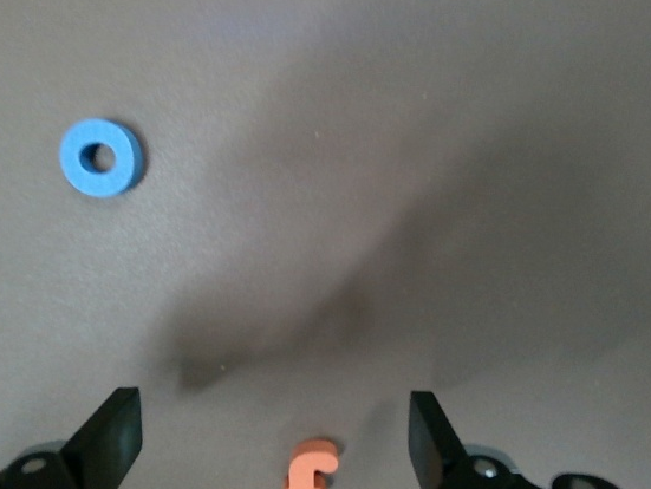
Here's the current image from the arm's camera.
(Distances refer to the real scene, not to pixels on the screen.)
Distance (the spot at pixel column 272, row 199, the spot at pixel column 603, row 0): 12.7 cm
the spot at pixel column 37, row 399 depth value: 17.0 cm
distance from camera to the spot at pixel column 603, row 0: 14.9 cm
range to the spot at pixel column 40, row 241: 15.9 cm
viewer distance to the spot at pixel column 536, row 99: 15.5 cm
